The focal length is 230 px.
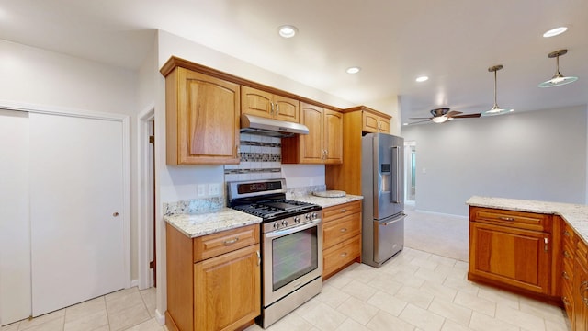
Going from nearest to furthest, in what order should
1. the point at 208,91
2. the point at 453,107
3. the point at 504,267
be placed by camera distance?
the point at 208,91
the point at 504,267
the point at 453,107

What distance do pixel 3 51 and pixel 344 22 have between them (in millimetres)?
2987

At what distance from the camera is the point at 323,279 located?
2.75 meters

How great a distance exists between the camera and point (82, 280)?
7.89 ft

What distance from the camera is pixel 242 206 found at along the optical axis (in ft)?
7.79

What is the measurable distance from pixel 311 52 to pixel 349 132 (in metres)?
1.28

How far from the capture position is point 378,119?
3.54 m

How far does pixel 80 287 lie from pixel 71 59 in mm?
2328

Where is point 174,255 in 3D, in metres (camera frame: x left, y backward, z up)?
(0.96, -1.87, -0.72)

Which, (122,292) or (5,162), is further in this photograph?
(122,292)

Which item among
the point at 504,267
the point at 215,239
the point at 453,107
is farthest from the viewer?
the point at 453,107

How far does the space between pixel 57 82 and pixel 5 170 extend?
919 mm

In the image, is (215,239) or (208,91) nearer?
(215,239)

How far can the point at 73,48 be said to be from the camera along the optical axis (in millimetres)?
2211

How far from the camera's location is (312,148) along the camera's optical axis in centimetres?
293

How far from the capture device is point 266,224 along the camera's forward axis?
1962 millimetres

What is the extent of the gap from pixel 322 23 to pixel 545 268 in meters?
3.10

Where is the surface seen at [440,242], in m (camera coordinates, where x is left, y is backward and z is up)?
(-2.59, -4.11, -1.36)

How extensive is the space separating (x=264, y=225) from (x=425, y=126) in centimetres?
607

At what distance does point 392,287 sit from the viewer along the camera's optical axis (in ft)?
8.60

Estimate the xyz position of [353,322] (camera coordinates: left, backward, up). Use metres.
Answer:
(-0.52, -2.05, -1.38)

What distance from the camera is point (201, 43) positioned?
7.38 feet
